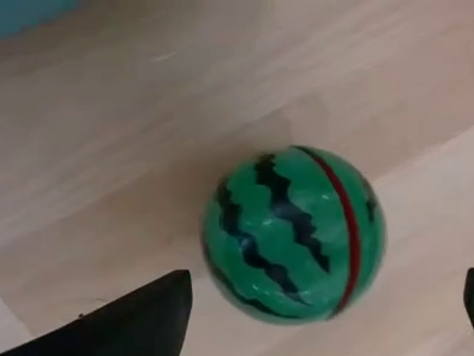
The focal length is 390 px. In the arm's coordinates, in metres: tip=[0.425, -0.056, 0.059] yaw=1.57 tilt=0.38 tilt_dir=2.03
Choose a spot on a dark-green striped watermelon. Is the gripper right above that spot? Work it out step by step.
Dark-green striped watermelon: at (294, 235)
Going straight down, the gripper lands at: (325, 282)
Gap right in the image ≈ -0.008 m
Gap up in the image ≈ 0.014 m
Image right, in the arm's axes = (cos(yaw), sin(yaw)) = (cos(1.57), sin(1.57)) = (0.001, 1.000)
Image up, in the arm's axes = (-sin(yaw), cos(yaw)) = (-1.000, 0.001)
Move = gap right * image right + gap up * image up = -0.008 * (0.001, 1.000) + 0.014 * (-1.000, 0.001) = (-0.014, -0.008) m
New position = tip + move = (0.425, -0.056) + (-0.014, -0.008) = (0.411, -0.064) m
Distance to move = sqrt((-0.014)^2 + (-0.008)^2) = 0.016 m
Lined up (within 0.02 m)? 0.016 < 0.02, so yes
